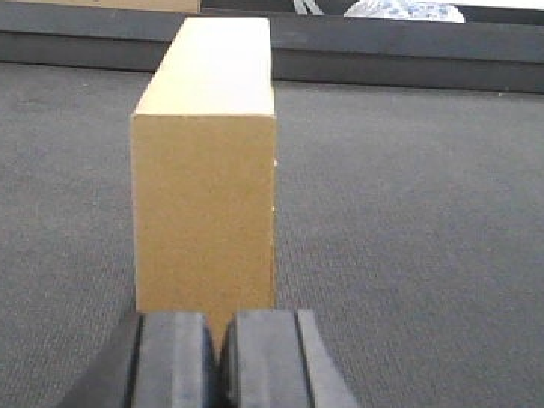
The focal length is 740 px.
**Need the farther of the spot at <537, 330> and the spot at <82, 109> from the camera.**
spot at <82, 109>

**Need the farther of the spot at <220, 124> and the spot at <351, 196> from the camera.**
spot at <351, 196>

**Need the farther of the spot at <8, 211> and the spot at <61, 300> from the camera.**
spot at <8, 211>

